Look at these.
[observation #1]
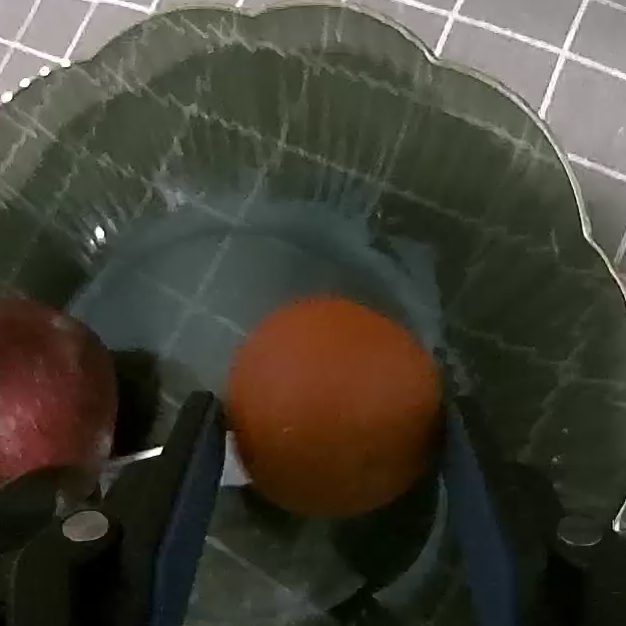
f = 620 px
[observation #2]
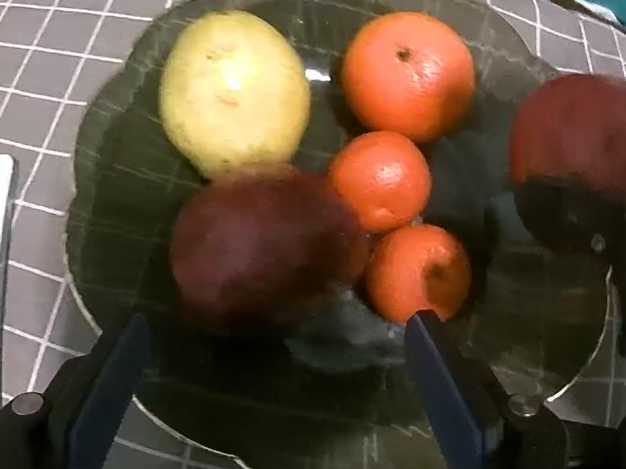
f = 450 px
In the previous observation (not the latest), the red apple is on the left.
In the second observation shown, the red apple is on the right.
